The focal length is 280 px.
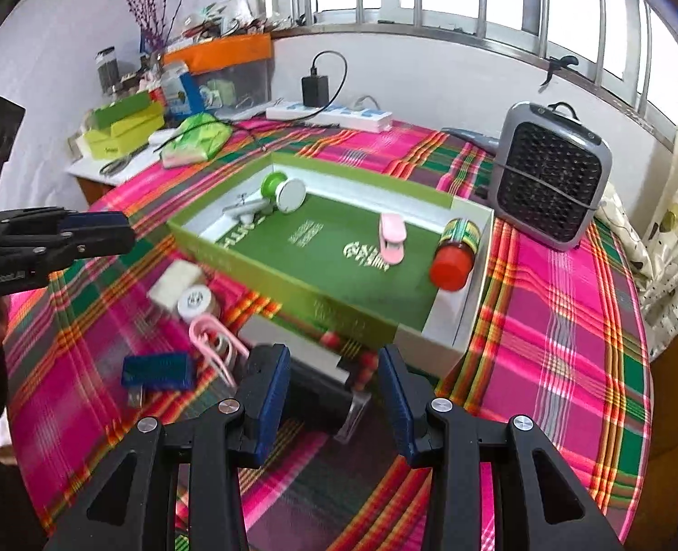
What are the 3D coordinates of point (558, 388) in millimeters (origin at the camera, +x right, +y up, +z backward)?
(149, -75, -135)

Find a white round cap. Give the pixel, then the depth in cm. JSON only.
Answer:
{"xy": [195, 301], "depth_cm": 16.7}

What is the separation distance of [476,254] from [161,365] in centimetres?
23.6

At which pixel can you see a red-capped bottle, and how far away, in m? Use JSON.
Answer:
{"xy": [455, 253], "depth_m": 0.178}

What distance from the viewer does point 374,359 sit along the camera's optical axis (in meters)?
0.160

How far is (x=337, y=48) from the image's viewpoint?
51.3 cm

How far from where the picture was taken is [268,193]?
0.253 m

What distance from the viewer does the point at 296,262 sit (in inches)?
8.40

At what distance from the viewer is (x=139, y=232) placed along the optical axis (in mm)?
254

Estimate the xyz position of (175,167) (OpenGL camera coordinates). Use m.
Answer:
(-0.261, 0.175, -0.369)

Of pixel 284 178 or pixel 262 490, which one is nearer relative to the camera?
pixel 262 490

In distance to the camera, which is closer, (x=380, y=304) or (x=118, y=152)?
(x=380, y=304)

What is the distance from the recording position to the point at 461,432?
63 mm

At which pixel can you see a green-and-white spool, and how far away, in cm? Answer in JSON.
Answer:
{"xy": [283, 190], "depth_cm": 24.0}

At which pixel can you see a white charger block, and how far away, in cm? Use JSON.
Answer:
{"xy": [175, 283], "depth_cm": 17.8}

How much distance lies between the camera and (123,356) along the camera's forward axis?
0.153m

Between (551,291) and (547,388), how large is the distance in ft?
0.309

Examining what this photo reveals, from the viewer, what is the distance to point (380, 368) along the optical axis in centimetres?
10.8

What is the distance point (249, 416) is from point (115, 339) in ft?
0.572

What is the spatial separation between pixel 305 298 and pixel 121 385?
0.479 ft

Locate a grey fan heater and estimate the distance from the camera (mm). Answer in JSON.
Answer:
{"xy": [553, 190], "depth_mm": 193}

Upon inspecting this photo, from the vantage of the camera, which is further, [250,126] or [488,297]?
[250,126]

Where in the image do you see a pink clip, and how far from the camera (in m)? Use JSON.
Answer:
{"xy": [198, 329], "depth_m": 0.158}
